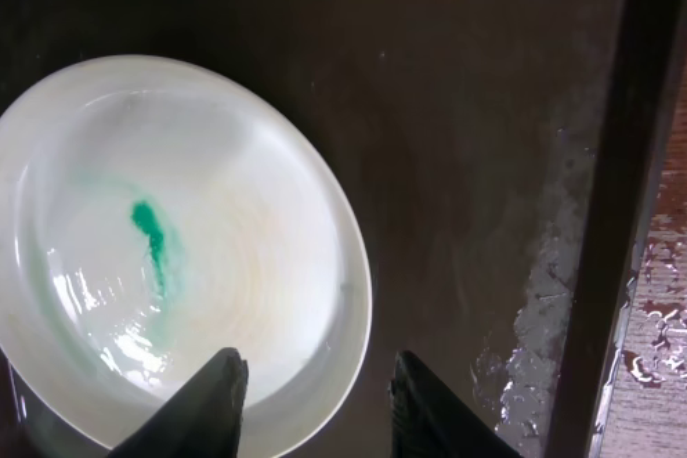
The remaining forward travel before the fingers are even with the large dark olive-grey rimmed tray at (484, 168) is 9.4 centimetres.
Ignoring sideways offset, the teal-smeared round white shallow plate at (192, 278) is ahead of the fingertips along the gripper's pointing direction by 10.0 centimetres.
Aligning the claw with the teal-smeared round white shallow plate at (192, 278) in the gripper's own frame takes 5.6 centimetres left and 4.3 centimetres down.
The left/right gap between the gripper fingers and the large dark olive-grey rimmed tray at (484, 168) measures 6.6 centimetres right.
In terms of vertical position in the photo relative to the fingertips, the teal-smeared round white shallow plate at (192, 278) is further up.
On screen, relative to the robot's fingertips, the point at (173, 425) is lower.
